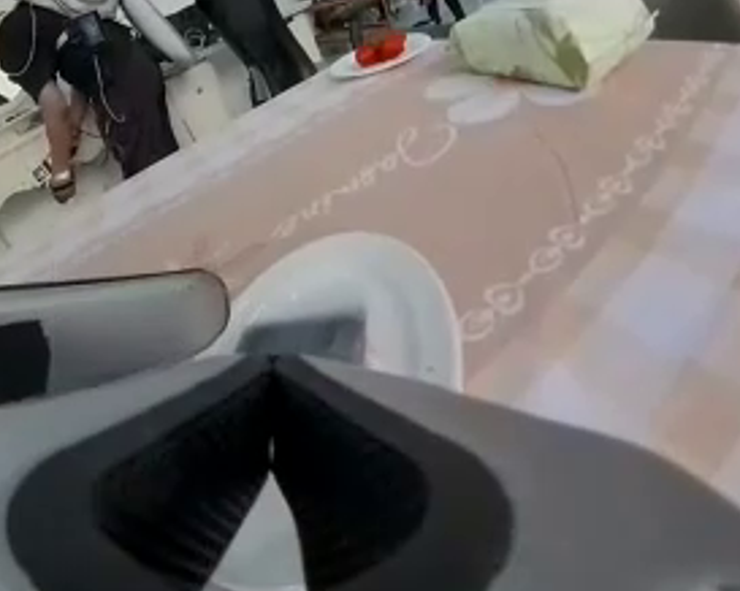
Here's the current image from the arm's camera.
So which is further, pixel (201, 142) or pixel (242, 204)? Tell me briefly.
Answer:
Pixel (201, 142), I'd say.
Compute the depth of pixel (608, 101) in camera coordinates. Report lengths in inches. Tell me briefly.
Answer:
About 10.8 in.
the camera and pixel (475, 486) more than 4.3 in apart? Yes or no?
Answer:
No
